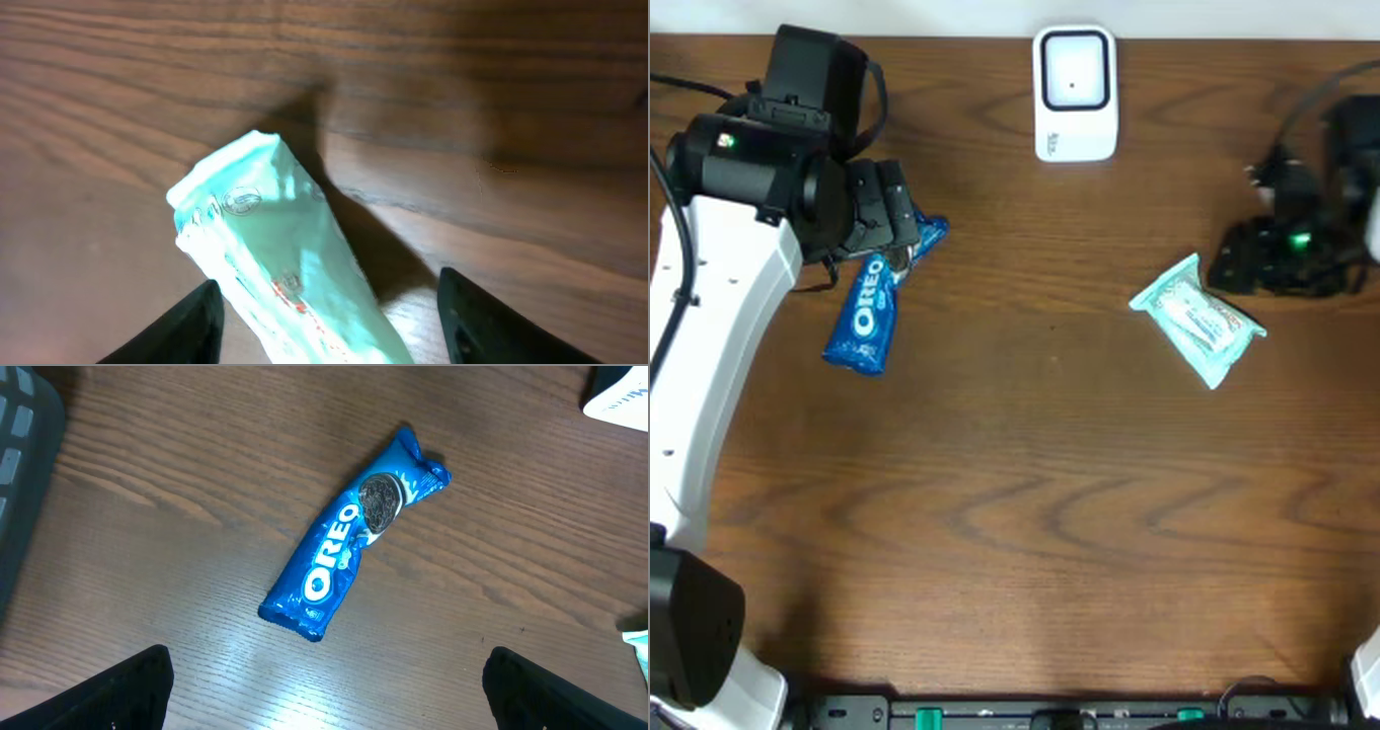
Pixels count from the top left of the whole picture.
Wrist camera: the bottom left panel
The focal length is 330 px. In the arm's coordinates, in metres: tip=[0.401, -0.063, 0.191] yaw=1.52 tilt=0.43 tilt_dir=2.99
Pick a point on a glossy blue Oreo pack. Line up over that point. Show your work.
Glossy blue Oreo pack: pixel (350, 538)
Spot straight below the gripper: (315, 583)
Error right in the picture ≈ 0.027 m
Error up in the picture ≈ 0.037 m
Picture right, in the arm's axes = (cos(yaw), sin(yaw)) = (cos(1.52), sin(1.52)) = (0.051, 0.999)
Picture up, in the arm's axes = (-sin(yaw), cos(yaw)) = (-0.999, 0.051)
Move = error right × picture right + error up × picture up = 0.027 × (0.051, 0.999) + 0.037 × (-0.999, 0.051) = (-0.036, 0.029) m
New position = tip + move = (0.401, -0.063) + (-0.036, 0.029) = (0.365, -0.034) m
Distance to move = √((-0.036)² + 0.029²) = 0.046 m
Lined up before the move (within 0.02 m)? 0.046 ≥ 0.02, so no
